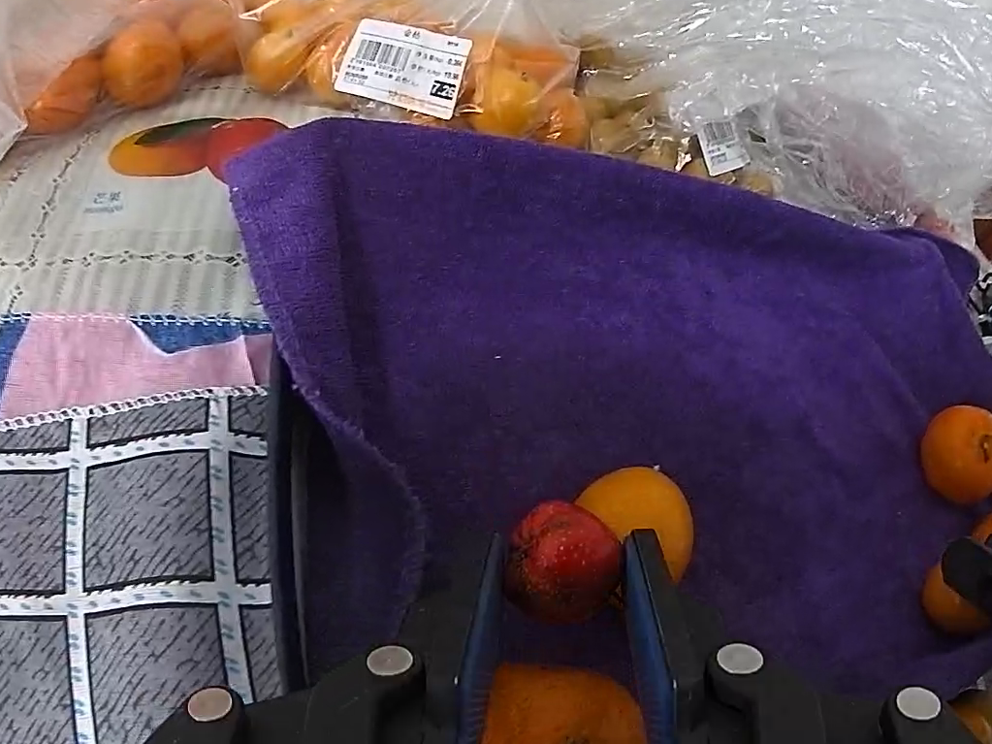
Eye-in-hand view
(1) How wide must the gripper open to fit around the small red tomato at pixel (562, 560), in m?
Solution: 0.022 meters
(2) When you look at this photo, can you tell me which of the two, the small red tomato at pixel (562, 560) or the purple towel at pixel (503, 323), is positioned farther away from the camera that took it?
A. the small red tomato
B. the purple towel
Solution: B.
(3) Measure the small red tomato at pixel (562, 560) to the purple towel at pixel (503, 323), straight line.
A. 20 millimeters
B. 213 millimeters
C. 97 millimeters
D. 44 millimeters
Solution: C.
